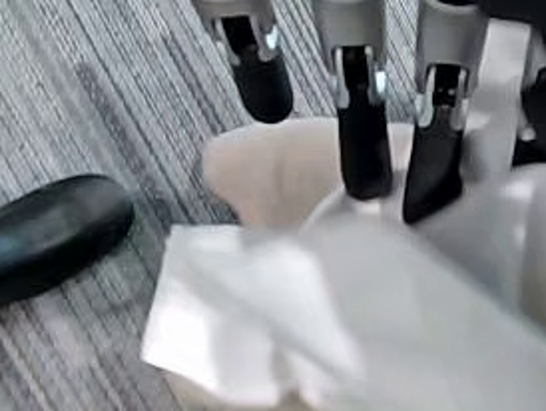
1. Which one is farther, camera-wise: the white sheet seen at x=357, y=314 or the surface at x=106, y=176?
The surface at x=106, y=176 is further away.
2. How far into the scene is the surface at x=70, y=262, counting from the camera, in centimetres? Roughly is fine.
It's 51 centimetres away.
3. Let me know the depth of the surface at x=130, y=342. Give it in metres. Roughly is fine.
About 0.55 metres.
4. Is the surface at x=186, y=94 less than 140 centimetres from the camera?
Yes
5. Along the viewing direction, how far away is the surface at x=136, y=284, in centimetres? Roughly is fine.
55 centimetres.
